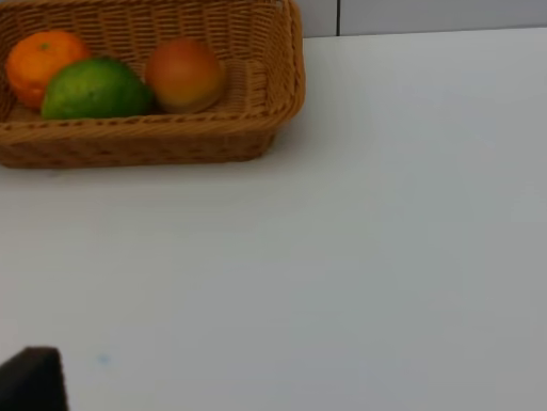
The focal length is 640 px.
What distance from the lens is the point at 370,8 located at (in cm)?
61.7

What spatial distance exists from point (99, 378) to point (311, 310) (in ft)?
0.458

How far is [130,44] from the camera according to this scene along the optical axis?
1.951 feet

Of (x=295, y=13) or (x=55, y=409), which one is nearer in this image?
(x=55, y=409)

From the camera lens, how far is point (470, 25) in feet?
2.069

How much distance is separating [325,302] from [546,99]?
288 mm

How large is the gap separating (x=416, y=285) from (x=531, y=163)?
156 millimetres

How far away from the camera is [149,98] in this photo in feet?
1.769

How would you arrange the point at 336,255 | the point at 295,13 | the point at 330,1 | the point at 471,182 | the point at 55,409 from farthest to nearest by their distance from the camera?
the point at 330,1, the point at 295,13, the point at 471,182, the point at 336,255, the point at 55,409

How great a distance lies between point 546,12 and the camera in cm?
62.0

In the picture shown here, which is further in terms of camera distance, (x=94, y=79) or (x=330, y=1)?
(x=330, y=1)

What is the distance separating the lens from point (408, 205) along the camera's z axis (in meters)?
0.484

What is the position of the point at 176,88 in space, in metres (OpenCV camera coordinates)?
(-0.079, -0.095, 0.527)

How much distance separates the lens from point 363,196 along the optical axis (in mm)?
492

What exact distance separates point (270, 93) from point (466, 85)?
0.178 metres

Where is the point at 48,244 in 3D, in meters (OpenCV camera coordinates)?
(-0.164, 0.029, 0.477)

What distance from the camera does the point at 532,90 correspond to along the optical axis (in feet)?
1.871

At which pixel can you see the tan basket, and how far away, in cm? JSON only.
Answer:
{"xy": [132, 145], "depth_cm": 49.4}
